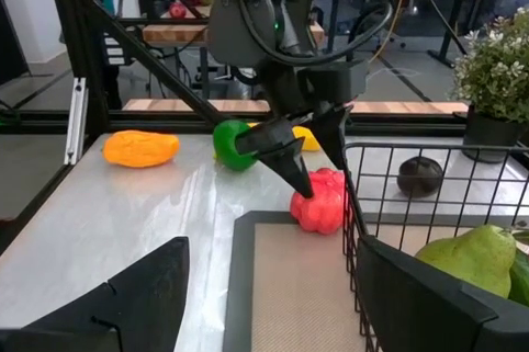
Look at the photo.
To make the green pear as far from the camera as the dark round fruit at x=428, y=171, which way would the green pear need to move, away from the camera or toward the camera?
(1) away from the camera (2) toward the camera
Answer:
(1)
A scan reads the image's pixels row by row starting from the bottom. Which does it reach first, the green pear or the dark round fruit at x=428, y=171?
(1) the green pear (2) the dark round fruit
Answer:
(1)
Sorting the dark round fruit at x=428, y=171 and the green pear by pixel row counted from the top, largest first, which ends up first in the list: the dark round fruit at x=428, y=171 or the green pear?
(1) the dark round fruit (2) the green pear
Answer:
(2)
